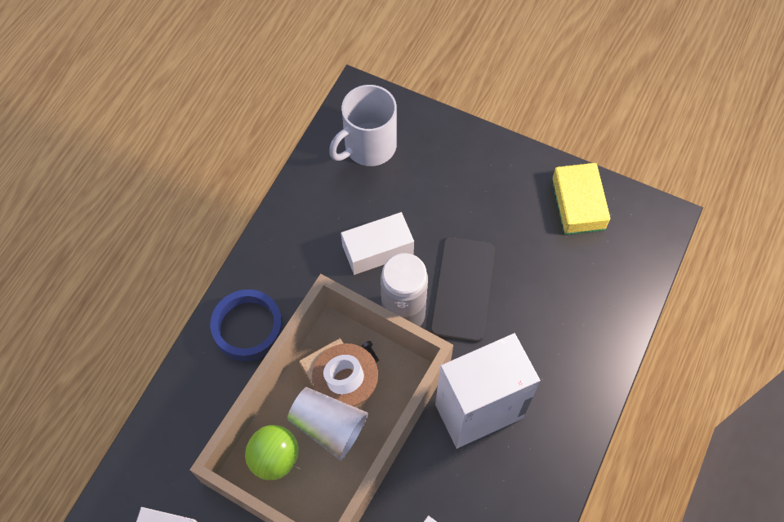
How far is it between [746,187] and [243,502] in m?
1.662

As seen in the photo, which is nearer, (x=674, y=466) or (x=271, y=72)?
(x=674, y=466)

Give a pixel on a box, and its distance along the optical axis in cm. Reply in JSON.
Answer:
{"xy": [485, 390], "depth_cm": 108.9}

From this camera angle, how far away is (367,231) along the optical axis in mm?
1312

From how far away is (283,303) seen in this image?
1.314 meters

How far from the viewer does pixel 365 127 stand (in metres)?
1.429

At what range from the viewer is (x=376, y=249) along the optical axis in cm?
129.9

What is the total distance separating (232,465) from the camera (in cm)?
121.7

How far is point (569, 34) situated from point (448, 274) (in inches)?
55.53

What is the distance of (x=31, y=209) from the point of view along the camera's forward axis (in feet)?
7.578

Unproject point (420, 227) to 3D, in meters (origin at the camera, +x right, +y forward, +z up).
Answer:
(0.042, 1.363, 0.049)

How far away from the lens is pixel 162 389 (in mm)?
1263

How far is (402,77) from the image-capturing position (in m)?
2.469

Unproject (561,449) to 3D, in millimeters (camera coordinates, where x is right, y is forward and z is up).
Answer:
(220, 1226, -244)

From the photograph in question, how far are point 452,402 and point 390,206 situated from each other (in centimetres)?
36.1

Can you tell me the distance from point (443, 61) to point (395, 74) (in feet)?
0.432

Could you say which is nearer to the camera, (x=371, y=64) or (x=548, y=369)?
(x=548, y=369)
